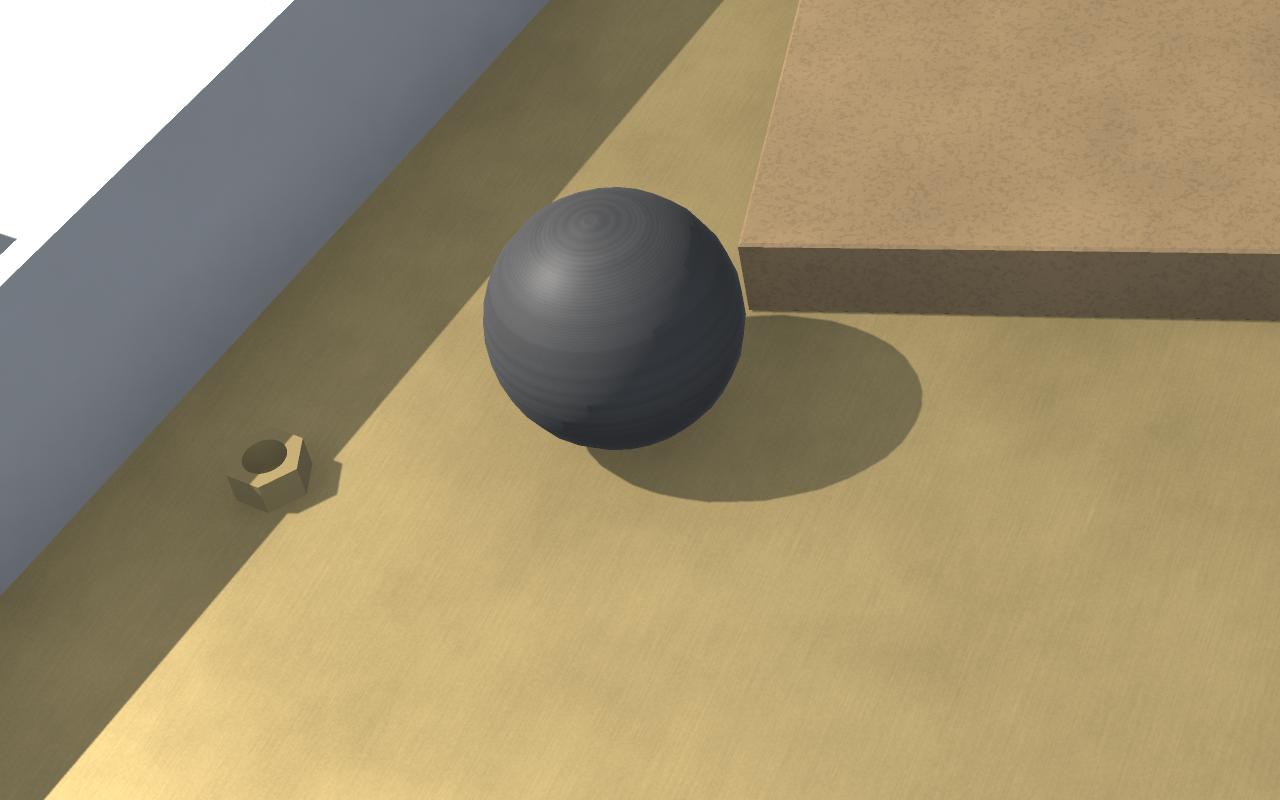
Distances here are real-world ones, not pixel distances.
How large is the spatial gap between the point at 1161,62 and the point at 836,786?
238mm

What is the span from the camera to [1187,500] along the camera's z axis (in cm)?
56.0

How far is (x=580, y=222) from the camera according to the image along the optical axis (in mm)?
566

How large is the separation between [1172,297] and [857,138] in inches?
3.87

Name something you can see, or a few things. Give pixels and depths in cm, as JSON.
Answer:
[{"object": "ball", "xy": [614, 318], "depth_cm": 55.6}]

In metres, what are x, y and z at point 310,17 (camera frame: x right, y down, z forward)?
(-0.092, -0.107, 0.648)

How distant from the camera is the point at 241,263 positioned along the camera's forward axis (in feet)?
2.136

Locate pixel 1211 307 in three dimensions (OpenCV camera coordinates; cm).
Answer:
(14.8, -2.4, 59.8)

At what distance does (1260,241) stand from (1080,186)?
0.051 metres

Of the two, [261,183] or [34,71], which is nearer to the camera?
[261,183]

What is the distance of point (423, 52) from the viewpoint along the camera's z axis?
0.698 m

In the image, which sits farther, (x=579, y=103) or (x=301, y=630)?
(x=579, y=103)

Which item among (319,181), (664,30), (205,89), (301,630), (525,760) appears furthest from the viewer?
(664,30)

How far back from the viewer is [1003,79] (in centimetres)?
64.5

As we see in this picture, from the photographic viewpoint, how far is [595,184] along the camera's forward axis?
2.234ft

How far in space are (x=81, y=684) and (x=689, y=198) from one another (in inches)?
8.70

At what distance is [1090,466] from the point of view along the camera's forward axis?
573 millimetres

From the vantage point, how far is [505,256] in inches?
22.71
